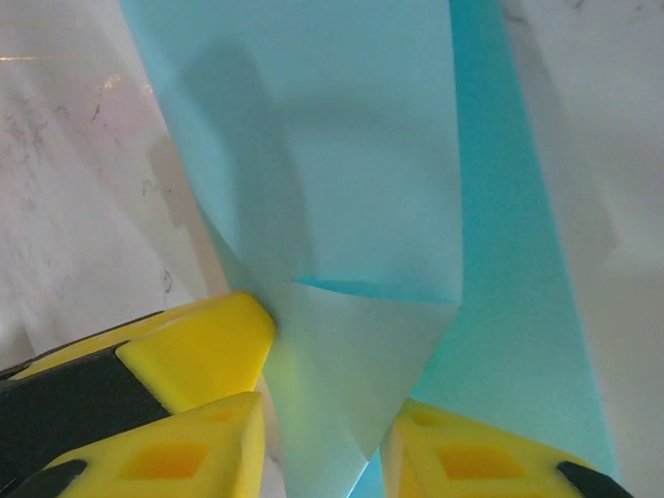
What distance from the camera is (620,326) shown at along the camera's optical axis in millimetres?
65

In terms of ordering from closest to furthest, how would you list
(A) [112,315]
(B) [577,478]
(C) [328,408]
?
(B) [577,478]
(C) [328,408]
(A) [112,315]

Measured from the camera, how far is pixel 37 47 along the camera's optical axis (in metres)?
0.194

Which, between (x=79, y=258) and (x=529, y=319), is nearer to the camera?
(x=529, y=319)

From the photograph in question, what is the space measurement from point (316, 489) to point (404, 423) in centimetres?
8.1

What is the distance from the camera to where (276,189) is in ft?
0.348

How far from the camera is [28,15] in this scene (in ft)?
0.622

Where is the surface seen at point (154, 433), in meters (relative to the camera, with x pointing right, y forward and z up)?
(-0.029, 0.072, -0.030)

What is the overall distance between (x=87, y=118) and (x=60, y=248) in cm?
13.6

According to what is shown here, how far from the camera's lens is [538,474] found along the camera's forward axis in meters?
0.062

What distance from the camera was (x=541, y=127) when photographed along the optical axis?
64 mm

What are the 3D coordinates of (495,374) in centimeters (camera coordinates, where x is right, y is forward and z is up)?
(2.9, 8.1, -2.2)

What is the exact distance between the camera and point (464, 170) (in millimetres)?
72

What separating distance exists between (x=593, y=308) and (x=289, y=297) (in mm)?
70

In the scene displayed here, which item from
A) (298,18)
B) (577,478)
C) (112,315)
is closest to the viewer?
(577,478)

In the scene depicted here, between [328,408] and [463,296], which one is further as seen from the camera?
[328,408]

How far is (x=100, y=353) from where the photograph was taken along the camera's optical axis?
97 millimetres

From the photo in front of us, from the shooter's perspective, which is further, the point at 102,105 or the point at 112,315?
the point at 112,315

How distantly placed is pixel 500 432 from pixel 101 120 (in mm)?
171

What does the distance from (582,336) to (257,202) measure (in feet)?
0.250

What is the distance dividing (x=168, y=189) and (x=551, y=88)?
12.2 centimetres

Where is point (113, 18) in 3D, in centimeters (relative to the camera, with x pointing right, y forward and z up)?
(-6.8, 13.7, 7.2)

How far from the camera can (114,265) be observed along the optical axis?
214mm
